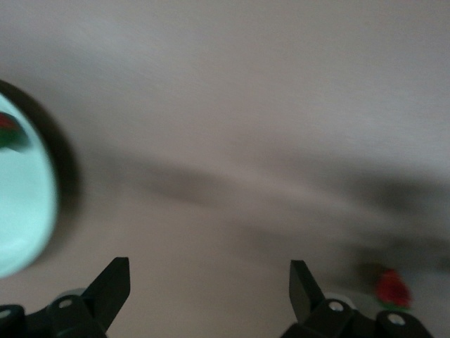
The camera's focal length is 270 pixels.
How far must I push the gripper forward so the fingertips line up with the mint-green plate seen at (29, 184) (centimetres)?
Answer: 9.6 cm.
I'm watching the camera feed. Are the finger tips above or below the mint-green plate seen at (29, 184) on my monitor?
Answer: Below.
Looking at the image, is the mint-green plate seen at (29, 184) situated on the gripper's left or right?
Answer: Left.
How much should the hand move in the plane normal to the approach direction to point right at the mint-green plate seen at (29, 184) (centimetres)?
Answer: Left by 17.8 cm, up by 4.2 cm.
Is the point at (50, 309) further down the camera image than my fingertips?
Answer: Yes.
